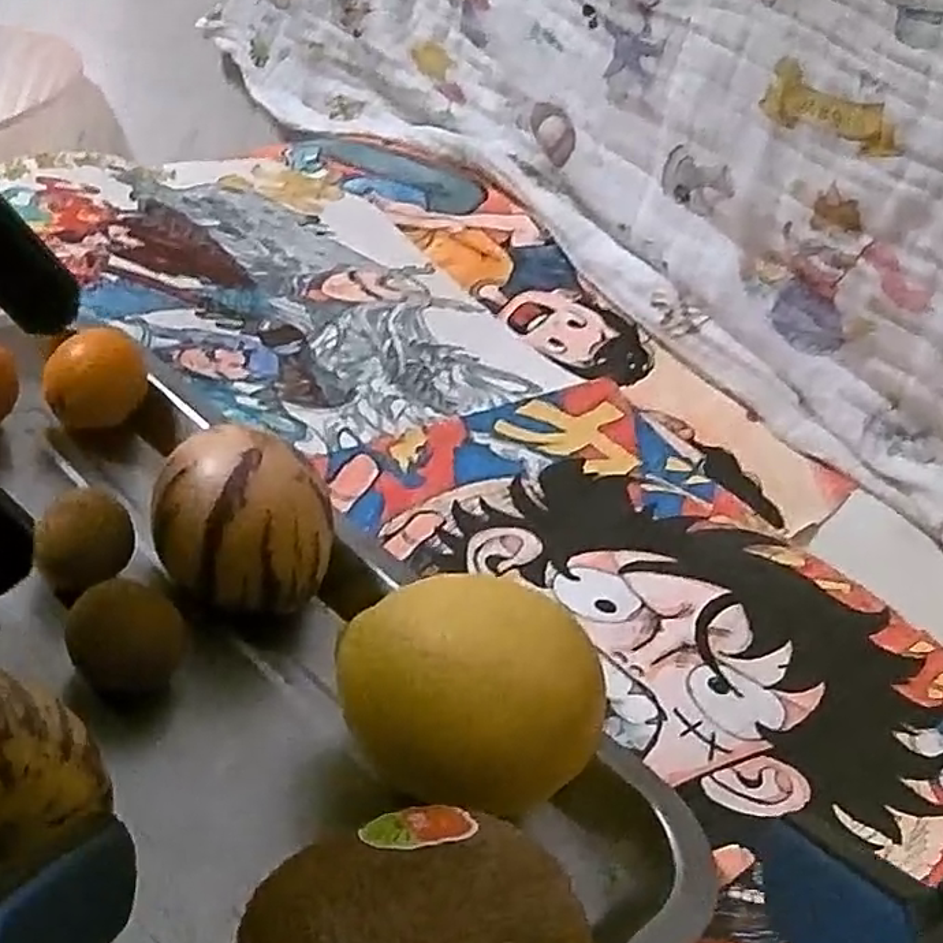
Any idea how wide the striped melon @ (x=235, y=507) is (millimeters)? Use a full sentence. For the striped melon @ (x=235, y=507), the width is 49 millimeters.
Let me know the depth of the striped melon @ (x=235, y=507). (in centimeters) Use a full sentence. Looking through the camera, the striped melon @ (x=235, y=507) is about 25.5 centimeters away.
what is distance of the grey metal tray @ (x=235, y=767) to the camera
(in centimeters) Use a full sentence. From the lens, the grey metal tray @ (x=235, y=767) is about 23.6 centimeters away.
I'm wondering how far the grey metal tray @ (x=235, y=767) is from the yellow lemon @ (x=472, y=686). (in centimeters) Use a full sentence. The estimated distance from the grey metal tray @ (x=235, y=767) to the yellow lemon @ (x=472, y=686) is 6.1 centimeters.
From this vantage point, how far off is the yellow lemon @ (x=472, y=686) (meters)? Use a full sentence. The depth of the yellow lemon @ (x=472, y=686) is 0.222 meters.
